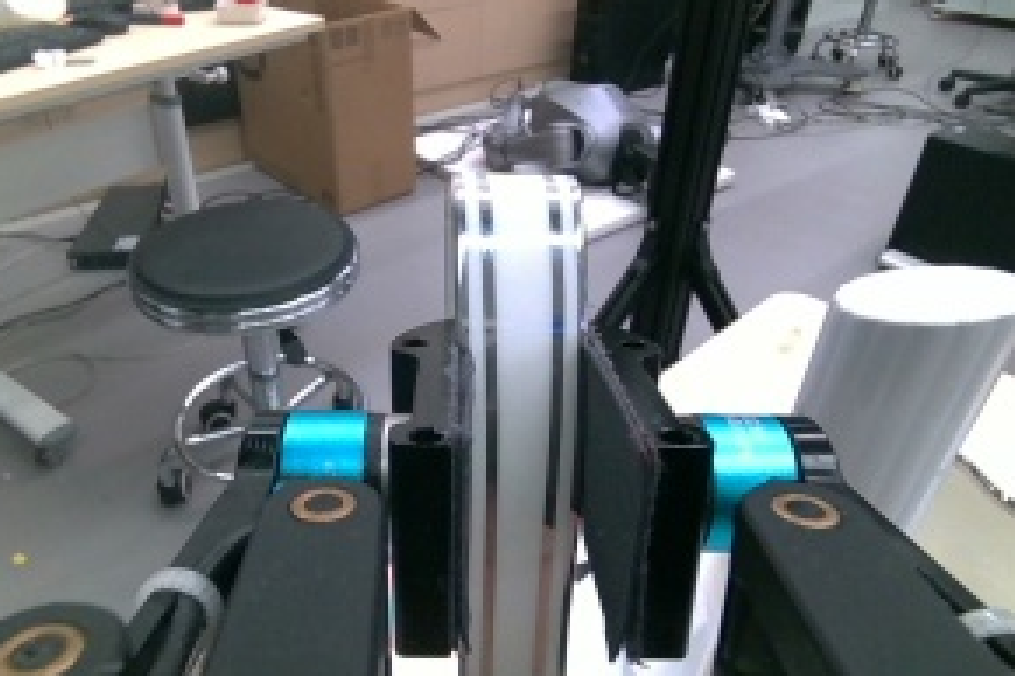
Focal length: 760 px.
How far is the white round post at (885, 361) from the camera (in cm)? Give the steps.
Real size ~ 2.0 cm
Edges: (825, 329), (979, 412)
Size in pixels = sqrt((979 - 825)**2 + (412 - 329)**2) = 175 px
Depth = focal length * real size / size in pixels = 760 * 2.0 / 175 = 8.7 cm
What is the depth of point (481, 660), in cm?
9.4
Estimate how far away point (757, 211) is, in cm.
222.0
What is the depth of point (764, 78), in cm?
311.0
